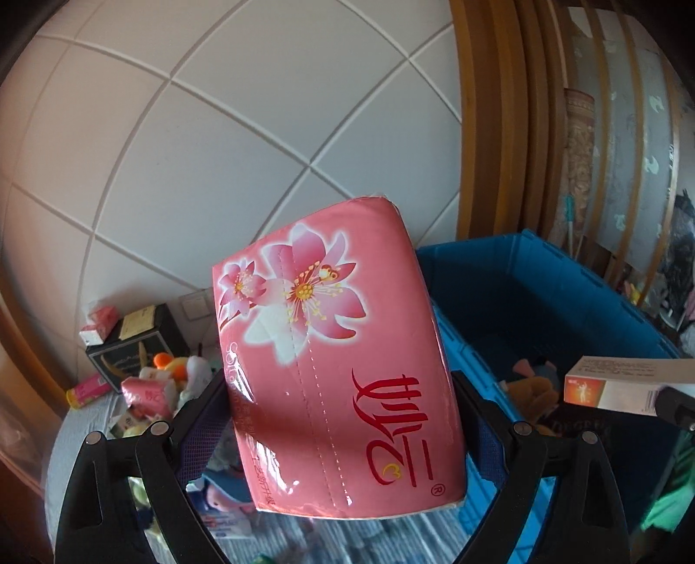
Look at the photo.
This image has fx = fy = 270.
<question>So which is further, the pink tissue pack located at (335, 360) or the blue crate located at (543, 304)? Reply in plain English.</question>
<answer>Looks like the blue crate.</answer>
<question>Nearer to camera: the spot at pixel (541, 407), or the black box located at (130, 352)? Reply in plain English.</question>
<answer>The spot at pixel (541, 407), I think.</answer>
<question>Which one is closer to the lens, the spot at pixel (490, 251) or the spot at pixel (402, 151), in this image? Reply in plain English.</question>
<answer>The spot at pixel (490, 251).</answer>
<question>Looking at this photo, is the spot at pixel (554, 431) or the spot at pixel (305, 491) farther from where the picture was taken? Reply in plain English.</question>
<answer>Farther: the spot at pixel (554, 431)</answer>
